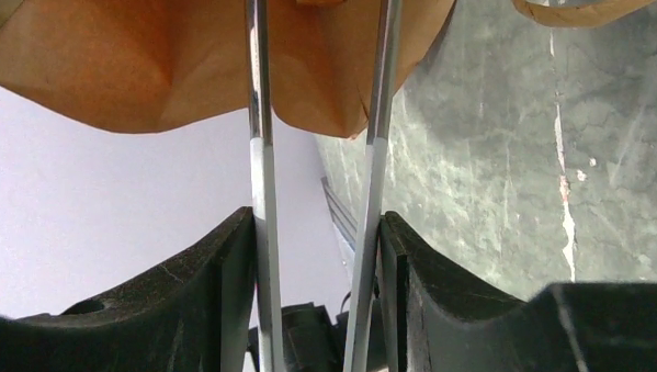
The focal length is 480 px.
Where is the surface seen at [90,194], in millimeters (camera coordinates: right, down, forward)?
(-313, 11, 632)

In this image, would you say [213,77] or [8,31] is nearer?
[8,31]

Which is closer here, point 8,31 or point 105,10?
point 8,31

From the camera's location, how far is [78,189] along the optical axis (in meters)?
0.62

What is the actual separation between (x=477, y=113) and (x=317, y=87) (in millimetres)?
85

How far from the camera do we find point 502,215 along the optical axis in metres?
0.22

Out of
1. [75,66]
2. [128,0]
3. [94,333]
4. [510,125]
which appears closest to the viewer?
[94,333]

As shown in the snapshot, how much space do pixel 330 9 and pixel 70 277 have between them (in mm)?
577

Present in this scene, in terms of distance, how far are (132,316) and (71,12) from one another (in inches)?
7.52

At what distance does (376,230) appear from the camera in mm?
131

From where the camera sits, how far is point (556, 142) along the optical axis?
16.3 cm

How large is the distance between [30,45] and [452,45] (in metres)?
0.18

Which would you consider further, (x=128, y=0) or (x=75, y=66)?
(x=128, y=0)

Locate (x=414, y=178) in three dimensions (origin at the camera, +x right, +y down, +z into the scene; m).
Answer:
(0.058, -0.005, 0.321)

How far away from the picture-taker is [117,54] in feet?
0.73

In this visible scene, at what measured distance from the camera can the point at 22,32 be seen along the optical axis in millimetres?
197

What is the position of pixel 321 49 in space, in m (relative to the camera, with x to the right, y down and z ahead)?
(-0.004, -0.075, 0.258)

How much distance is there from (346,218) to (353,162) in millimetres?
165

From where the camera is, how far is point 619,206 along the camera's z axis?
0.476 ft

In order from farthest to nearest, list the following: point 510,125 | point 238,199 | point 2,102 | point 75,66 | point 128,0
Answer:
point 238,199 > point 2,102 > point 128,0 > point 75,66 > point 510,125

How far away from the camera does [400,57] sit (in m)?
0.22

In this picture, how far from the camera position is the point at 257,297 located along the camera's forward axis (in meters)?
0.13

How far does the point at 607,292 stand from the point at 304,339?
16.44 inches
